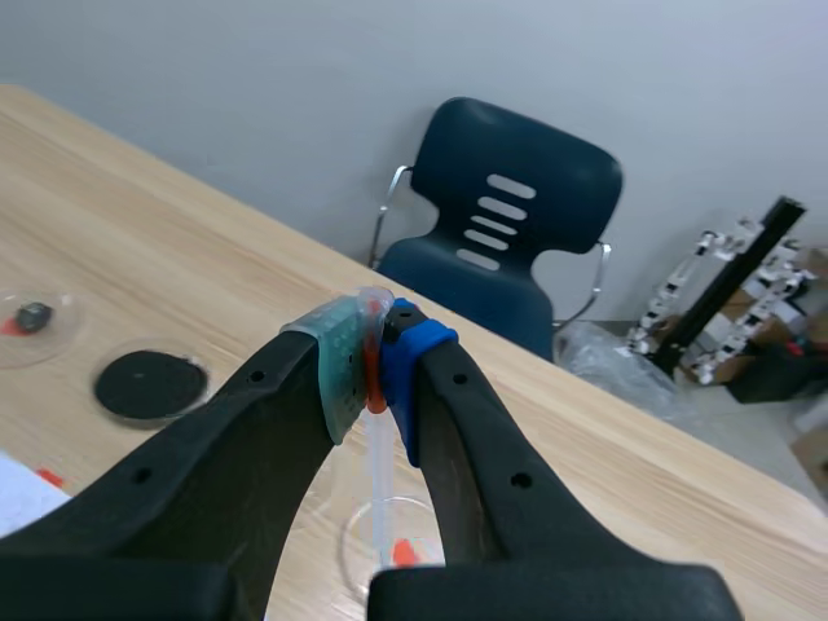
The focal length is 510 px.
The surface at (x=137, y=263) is 0.000 m above the table.
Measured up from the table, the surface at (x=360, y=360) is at 0.286 m.
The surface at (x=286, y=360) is 0.301 m above the table.
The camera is 0.372 m above the table.
